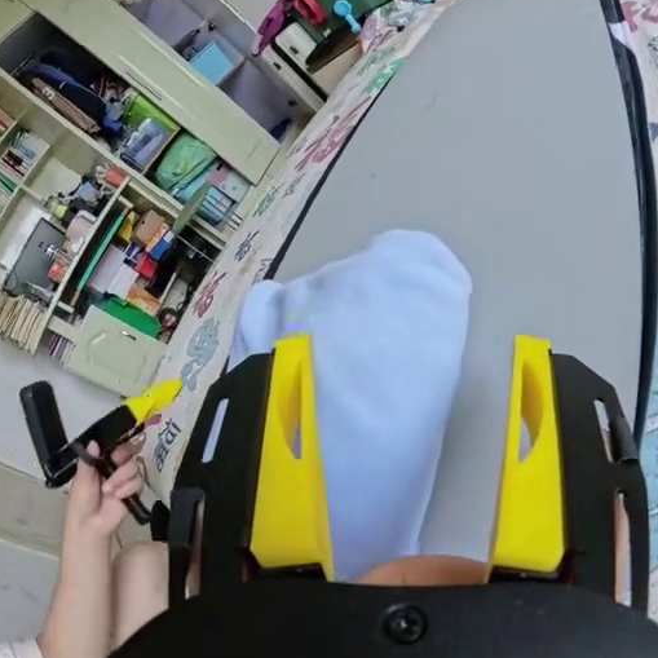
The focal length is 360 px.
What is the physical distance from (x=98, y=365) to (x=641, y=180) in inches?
146.13

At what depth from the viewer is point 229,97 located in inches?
132.66

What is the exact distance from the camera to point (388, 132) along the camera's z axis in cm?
71.6

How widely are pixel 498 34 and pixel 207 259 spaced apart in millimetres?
3045

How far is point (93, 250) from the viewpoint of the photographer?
10.119ft

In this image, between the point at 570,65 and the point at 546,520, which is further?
the point at 570,65

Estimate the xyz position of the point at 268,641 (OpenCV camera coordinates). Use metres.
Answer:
(-0.012, 0.046, 0.043)

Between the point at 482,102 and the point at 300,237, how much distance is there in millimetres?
436

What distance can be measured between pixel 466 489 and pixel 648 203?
324 mm

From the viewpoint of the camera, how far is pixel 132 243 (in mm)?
3517

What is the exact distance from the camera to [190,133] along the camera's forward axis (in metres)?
3.270

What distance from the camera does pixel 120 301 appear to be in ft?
11.243

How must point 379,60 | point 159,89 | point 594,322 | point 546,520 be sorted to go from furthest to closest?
point 159,89 > point 379,60 > point 594,322 > point 546,520

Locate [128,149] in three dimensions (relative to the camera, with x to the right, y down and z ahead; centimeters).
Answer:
(-194.7, -165.7, 302.8)

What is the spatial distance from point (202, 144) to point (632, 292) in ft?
12.823

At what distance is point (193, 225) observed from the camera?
3390 mm

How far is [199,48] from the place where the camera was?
127.17 inches

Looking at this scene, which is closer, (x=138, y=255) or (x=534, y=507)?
(x=534, y=507)

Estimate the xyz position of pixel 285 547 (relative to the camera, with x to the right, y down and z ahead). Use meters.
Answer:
(-0.010, 0.041, 0.063)

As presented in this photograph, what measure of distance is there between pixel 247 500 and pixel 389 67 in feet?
4.772

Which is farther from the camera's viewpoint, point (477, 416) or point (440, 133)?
point (440, 133)

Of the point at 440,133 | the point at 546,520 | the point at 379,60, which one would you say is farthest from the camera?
the point at 379,60

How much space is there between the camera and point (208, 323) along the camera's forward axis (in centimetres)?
102.6
